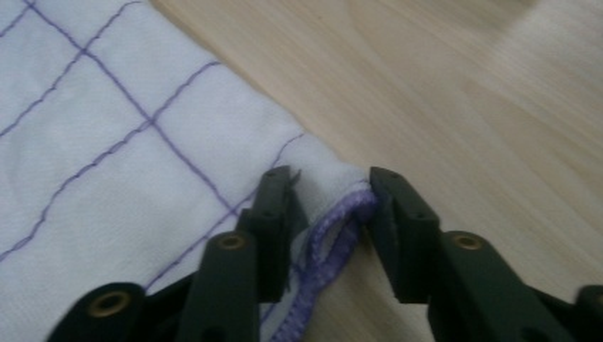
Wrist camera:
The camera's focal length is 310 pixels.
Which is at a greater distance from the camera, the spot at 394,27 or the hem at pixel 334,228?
The spot at 394,27
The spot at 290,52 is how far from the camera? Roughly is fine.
About 14 cm
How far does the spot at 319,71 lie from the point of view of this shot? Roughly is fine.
About 14 cm
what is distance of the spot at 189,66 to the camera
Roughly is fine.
About 12 cm
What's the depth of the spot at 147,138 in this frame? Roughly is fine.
About 11 cm
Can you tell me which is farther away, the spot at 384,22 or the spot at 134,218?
The spot at 384,22
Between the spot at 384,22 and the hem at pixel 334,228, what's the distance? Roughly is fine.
About 11 cm
